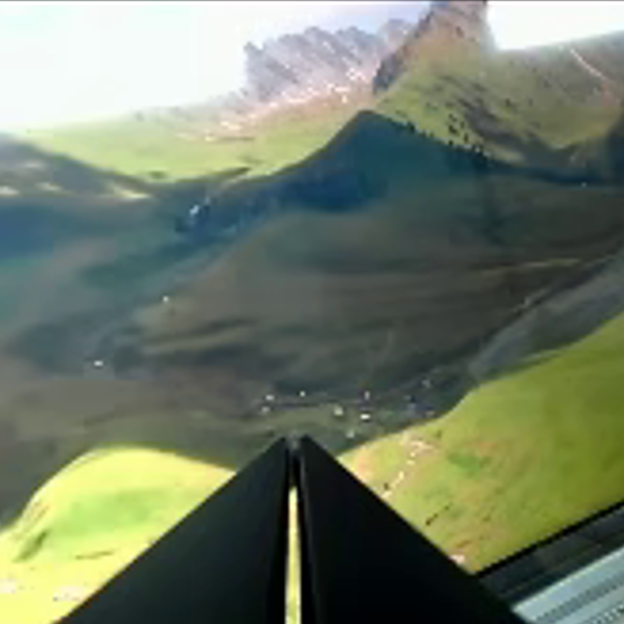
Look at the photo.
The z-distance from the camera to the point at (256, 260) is 533 mm.
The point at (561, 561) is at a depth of 603 mm.
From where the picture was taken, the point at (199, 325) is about 509 mm away.
